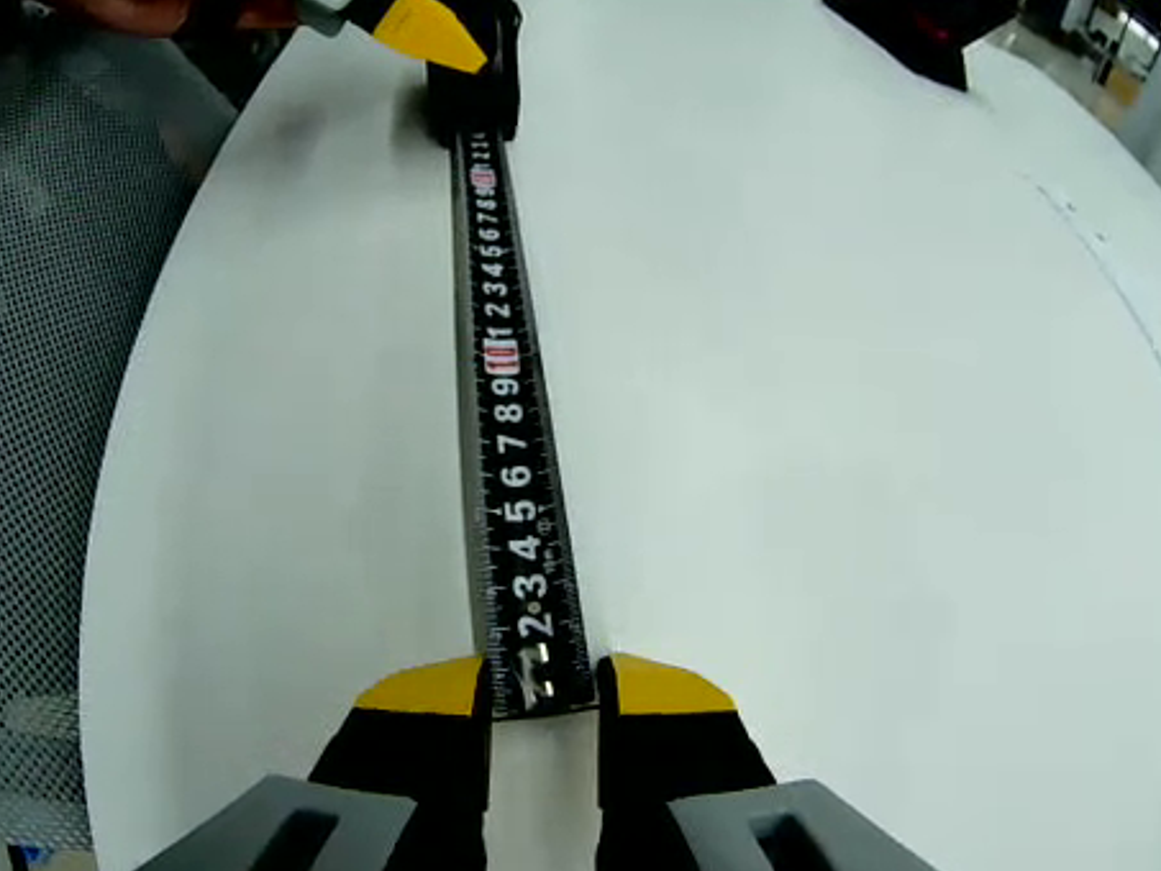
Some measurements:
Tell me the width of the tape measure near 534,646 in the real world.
1.0in.
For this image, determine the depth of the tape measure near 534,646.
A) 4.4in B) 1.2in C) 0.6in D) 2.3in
A
